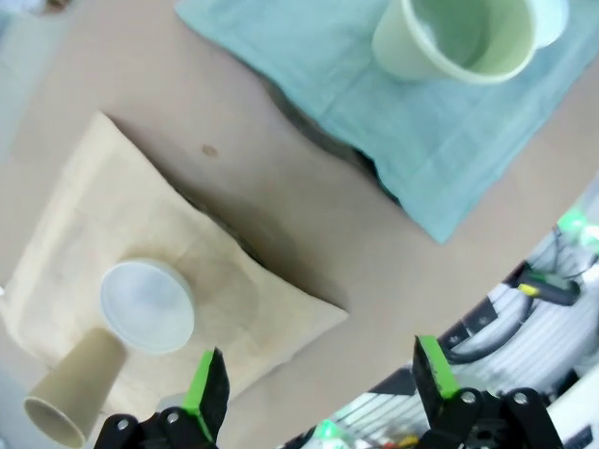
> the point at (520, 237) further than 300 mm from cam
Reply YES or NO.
YES
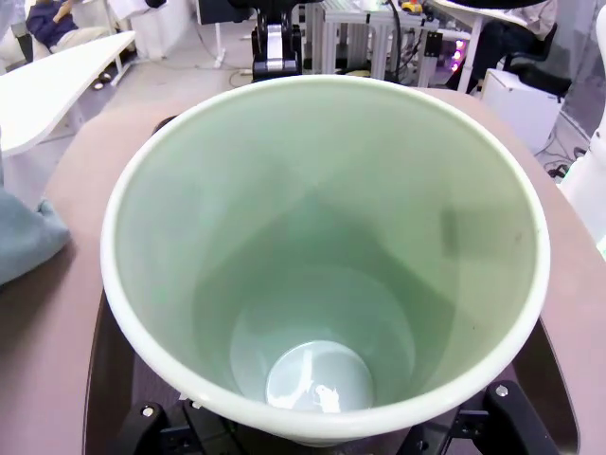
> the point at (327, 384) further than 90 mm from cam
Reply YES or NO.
YES
